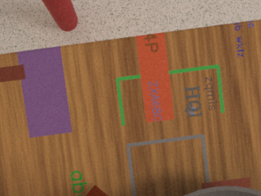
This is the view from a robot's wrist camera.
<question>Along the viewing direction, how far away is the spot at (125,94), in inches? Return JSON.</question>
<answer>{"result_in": 7.0}</answer>
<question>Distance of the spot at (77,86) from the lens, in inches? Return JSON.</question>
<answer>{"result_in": 6.9}</answer>
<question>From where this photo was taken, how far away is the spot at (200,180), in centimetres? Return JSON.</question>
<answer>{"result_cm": 18.0}</answer>
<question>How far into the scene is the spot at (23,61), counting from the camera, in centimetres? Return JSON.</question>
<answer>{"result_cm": 17.2}</answer>
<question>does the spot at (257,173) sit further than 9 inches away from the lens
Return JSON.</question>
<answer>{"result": false}</answer>
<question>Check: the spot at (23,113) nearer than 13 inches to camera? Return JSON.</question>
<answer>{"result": true}</answer>
